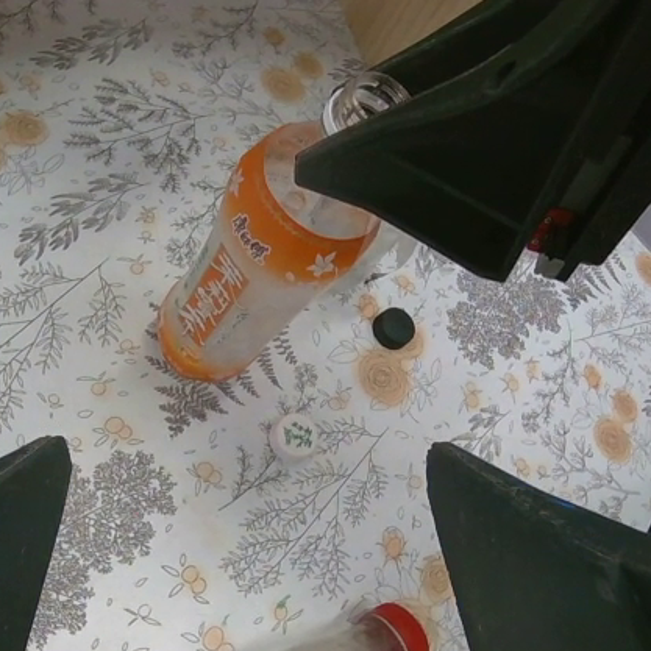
In the real world, how wide is the black cap at column 394, row 328? -> Approximately 3.0 cm.
Please compute the straight-line distance between the black cap at column 394, row 328 and the orange bottle at column 283, row 241. -> Close to 22.2 cm.
what is distance of the red cap at column 400, row 620 to the camera -> Somewhere near 34.0 cm.
